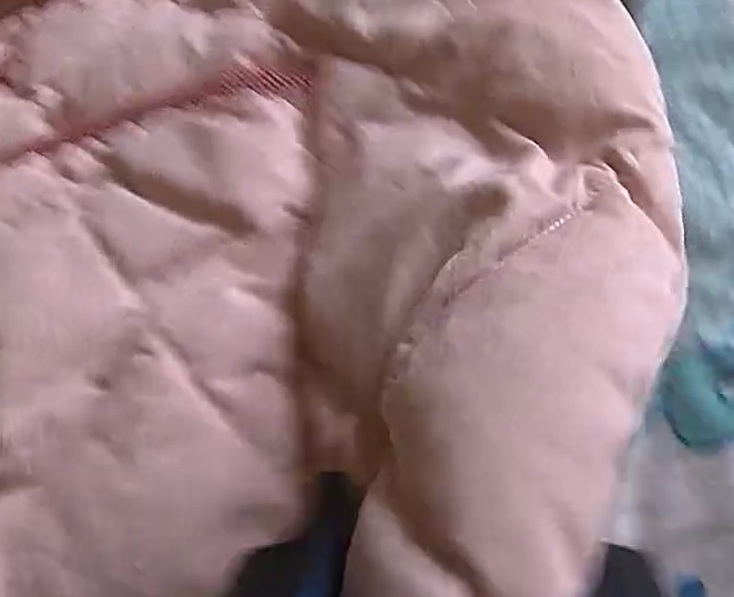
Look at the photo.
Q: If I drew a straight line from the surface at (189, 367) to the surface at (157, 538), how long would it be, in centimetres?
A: 3.5 centimetres
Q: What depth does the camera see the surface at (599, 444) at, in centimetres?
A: 9.3 centimetres
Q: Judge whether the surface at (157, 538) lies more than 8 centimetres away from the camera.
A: yes
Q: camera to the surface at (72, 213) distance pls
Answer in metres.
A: 0.171 metres
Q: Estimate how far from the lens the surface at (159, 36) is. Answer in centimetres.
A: 22.0 centimetres
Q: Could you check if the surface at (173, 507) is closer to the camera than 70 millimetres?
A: no
